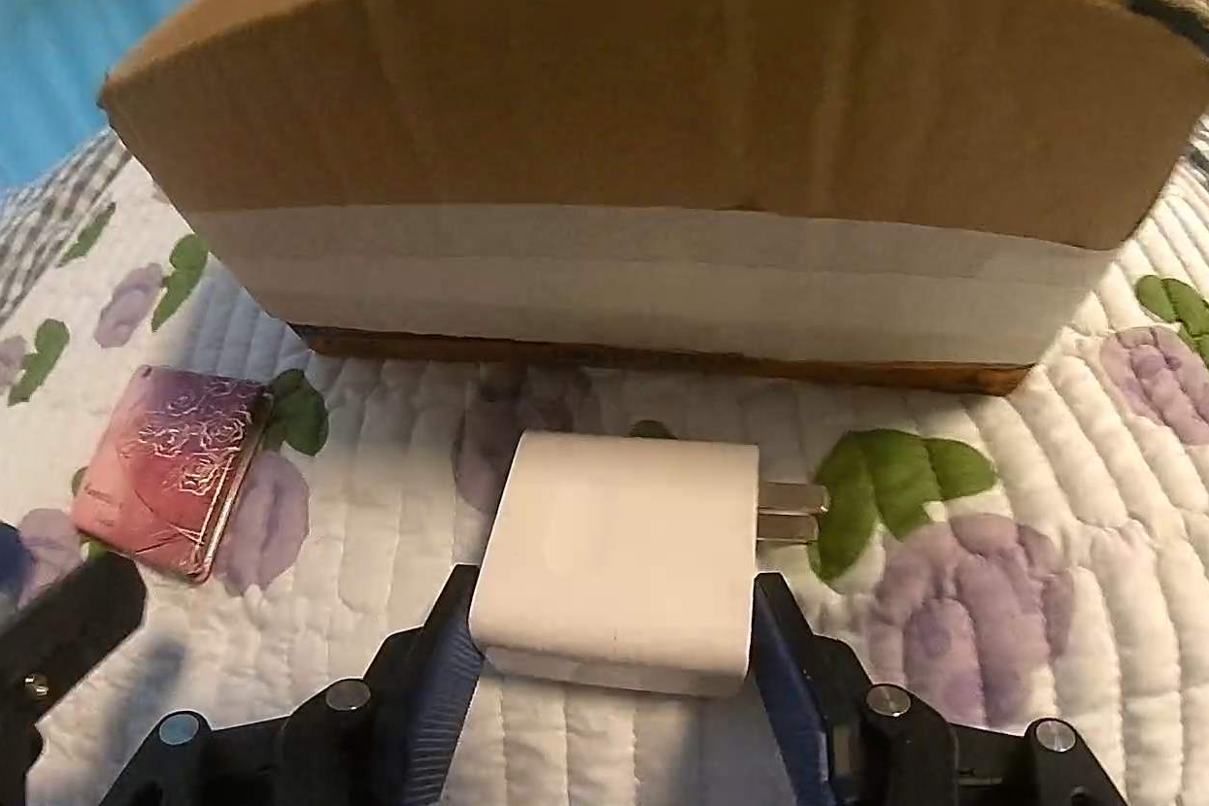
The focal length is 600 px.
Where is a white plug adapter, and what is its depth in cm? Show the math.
Position in the image: (624, 561)
Edge pixels: (485, 551), (756, 573)
Size in the image = √((756 − 485)² + (573 − 551)²) = 272 px
True size ≈ 5.0 cm
Depth = focal length × true size / size in the image = 600 × 5.0 / 272 = 11.0 cm
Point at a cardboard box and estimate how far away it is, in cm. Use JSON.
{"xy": [669, 95], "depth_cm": 7.2}
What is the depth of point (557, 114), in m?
0.078
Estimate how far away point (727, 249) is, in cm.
9.8
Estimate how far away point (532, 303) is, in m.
0.122
